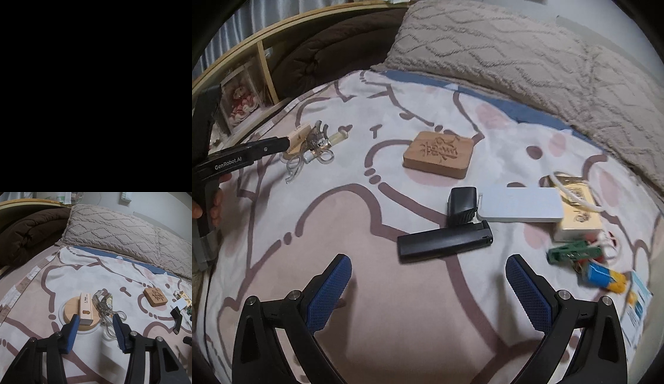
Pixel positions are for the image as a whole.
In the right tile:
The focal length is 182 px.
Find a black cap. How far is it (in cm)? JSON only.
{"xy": [462, 205], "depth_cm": 14.7}
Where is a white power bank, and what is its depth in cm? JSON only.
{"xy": [521, 207], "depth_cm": 15.1}
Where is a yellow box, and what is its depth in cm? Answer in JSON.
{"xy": [575, 213], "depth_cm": 13.1}
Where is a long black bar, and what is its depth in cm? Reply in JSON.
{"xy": [446, 241], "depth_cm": 14.2}
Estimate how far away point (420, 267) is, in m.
0.14
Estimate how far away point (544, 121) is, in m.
0.25
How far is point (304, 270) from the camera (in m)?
0.12
